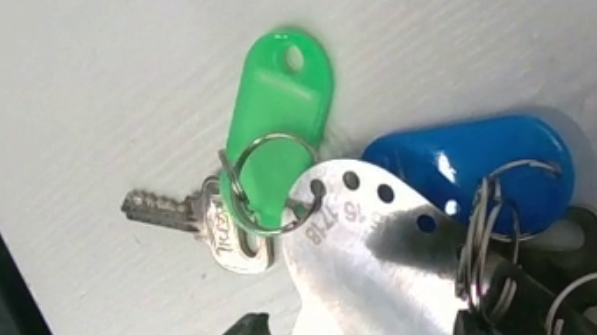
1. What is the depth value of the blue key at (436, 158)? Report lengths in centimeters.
14.8 centimeters.
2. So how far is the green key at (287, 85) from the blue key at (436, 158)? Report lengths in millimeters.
40 millimeters.
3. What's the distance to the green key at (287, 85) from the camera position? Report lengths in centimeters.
16.6 centimeters.
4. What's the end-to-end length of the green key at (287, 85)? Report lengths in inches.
1.7 inches.
